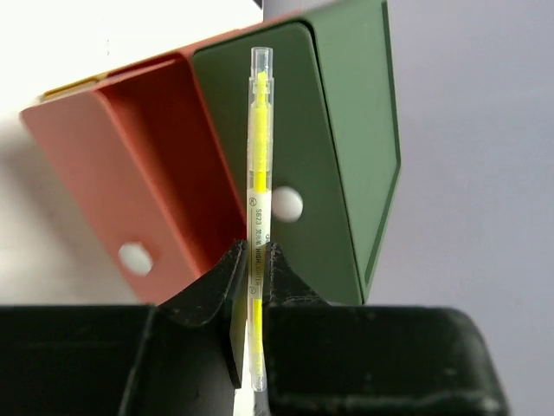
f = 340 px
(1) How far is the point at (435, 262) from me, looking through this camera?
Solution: About 18.4 inches
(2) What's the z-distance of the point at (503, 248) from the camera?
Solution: About 17.0 inches
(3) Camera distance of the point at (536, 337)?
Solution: About 16.3 inches
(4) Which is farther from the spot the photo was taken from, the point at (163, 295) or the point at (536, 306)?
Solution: The point at (536, 306)
